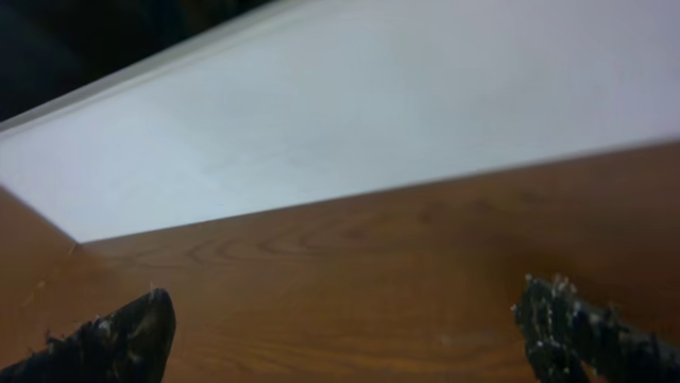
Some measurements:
Input: Please tell me the depth of the spot at (415, 25) as seen from the camera.
a. 477 mm b. 219 mm
Output: a.
Input: Estimate the true distance between the spot at (386, 202) and the spot at (147, 249).
a. 1280 mm b. 637 mm
Output: b.
Input: what depth is the spot at (386, 202) at
a. 675 mm b. 210 mm c. 1211 mm d. 376 mm
Output: a.
Input: what depth is the spot at (152, 328) at
a. 88 mm b. 62 mm
Output: a.
